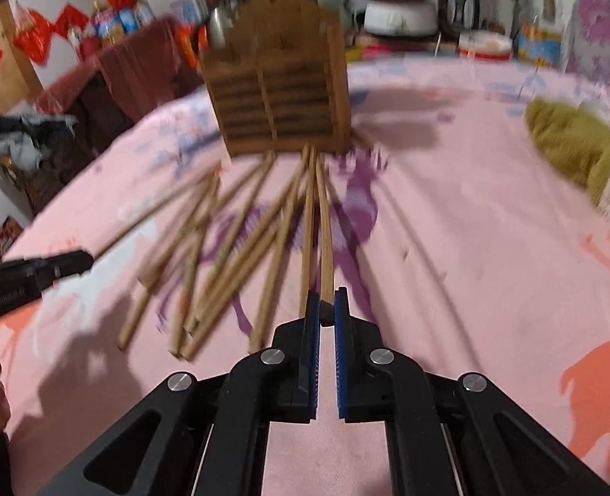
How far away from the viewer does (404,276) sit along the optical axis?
0.179 meters

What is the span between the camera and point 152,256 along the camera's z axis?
248mm

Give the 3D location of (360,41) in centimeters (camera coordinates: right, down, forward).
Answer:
(15.6, -61.5, 72.3)

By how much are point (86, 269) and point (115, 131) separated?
2.587 meters

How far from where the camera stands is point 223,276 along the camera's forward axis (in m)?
0.212

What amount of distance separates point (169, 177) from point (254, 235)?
18.8 cm

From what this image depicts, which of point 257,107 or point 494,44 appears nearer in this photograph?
point 257,107

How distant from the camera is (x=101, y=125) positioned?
188.8cm

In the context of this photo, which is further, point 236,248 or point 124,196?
point 124,196

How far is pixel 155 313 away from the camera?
0.202 m

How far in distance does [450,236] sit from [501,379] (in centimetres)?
10.5

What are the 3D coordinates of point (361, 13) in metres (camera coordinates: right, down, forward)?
(0.160, -0.717, 0.696)

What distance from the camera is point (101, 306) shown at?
8.54 inches

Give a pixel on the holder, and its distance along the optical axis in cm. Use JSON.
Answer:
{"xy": [279, 107], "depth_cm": 27.8}

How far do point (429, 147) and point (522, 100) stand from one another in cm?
23.3

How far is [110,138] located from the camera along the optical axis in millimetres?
2059

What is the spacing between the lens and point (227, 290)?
0.204 m

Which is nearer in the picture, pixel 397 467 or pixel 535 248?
pixel 397 467
